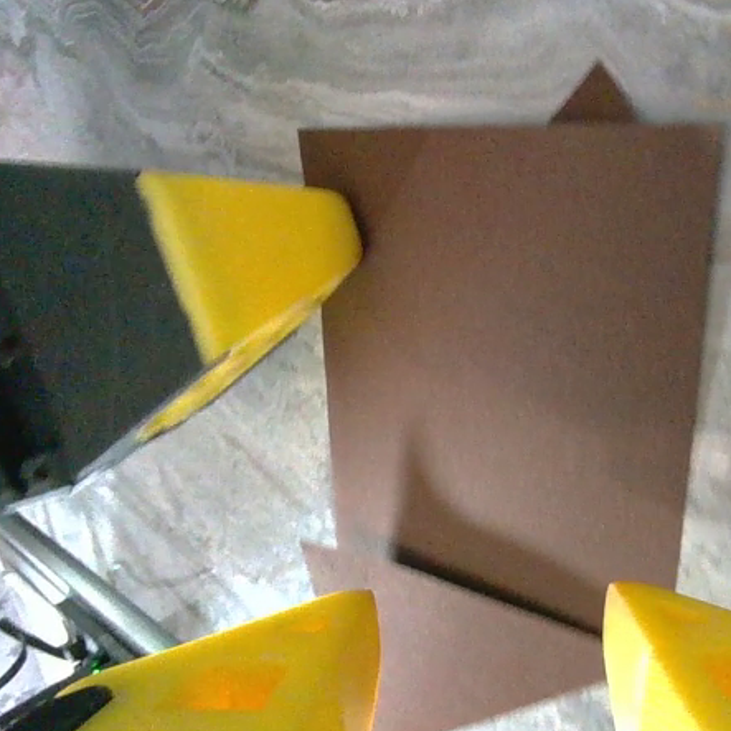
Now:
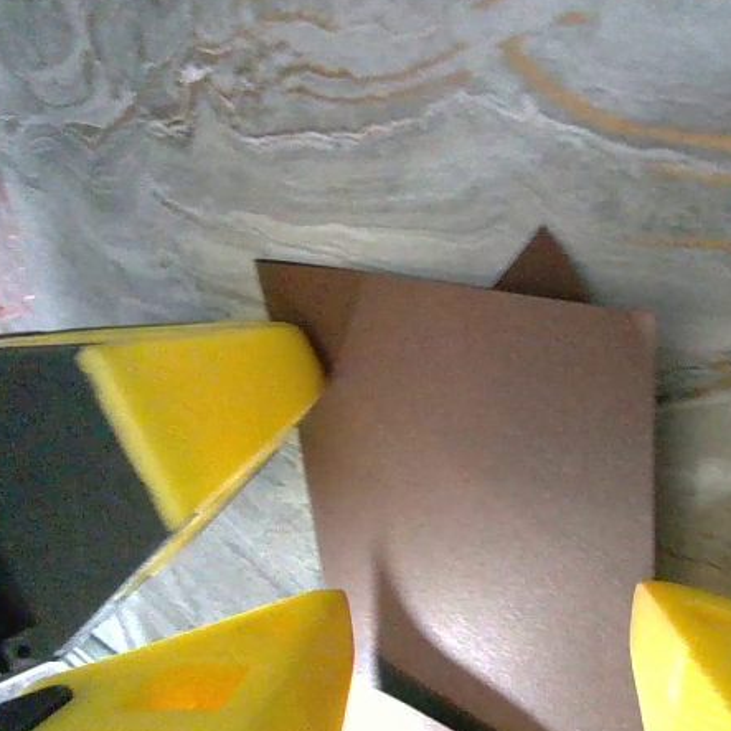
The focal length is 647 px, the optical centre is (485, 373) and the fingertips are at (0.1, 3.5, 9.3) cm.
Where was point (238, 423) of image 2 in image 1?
[277, 276]
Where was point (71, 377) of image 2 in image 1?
[127, 199]
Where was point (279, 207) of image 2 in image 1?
[338, 74]
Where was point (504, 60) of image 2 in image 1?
out of view
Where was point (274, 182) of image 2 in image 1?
[337, 48]
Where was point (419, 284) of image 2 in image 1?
[471, 135]
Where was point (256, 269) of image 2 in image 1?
[300, 137]
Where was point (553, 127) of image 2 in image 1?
out of view
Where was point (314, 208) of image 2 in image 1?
[375, 75]
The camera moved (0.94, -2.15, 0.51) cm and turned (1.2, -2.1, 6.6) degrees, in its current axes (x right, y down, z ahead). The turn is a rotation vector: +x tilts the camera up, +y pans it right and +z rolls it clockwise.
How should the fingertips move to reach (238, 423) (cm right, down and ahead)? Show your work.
In image 1: (277, 276)
Lens distortion: small
Corrected for the turn = (277, 276) rotated by (-1.2, 2.1, -6.6) degrees = (294, 314)
Shift in y = 314 − 423 = -109 px
Pixels from centre = 314 − 373 = -59 px
Depth = (focal length × move down − pixels from centre × move ahead) / shift = (647 × (-2.15) − (-59) × 0.51) / (-109) = (-1391.05 − (-30.09)) / (-109) = -1360.96 / (-109) = 12.5 cm
Right of the camera = (x − centre x) × depth / focal length = (238 − 485) × 12.5 / 647 = -4.8 cm
Down from the camera = (y − centre y) × depth / focal length = (423 − 373) × 12.5 / 647 = 1.0 cm
From the fingertips = (right, down, depth) − fingertips = (-4.8, 1.0, 12.5) − (0.1, 3.5, 9.3) = (-4.9, -2.5, 3.2) cm
Is that point where the fingertips would close? no
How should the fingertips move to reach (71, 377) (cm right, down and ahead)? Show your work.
In image 1: (127, 199)
Lens distortion: small
Corrected for the turn = (127, 199) rotated by (-1.2, 2.1, -6.6) degrees = (143, 257)
Shift in y = 257 − 377 = -120 px
Pixels from centre = 257 − 373 = -116 px
Depth = (focal length × move down − pixels from centre × move ahead) / shift = (647 × (-2.15) − (-116) × 0.51) / (-120) = (-1391.05 − (-59.16)) / (-120) = -1331.89 / (-120) = 11.1 cm
Right of the camera = (x − centre x) × depth / focal length = (71 − 485) × 11.1 / 647 = -7.1 cm
Down from the camera = (y − centre y) × depth / focal length = (377 − 373) × 11.1 / 647 = 0.1 cm
From the fingertips = (right, down, depth) − fingertips = (-7.1, 0.1, 11.1) − (0.1, 3.5, 9.3) = (-7.2, -3.4, 1.8) cm
Is that point where the fingertips would close? no
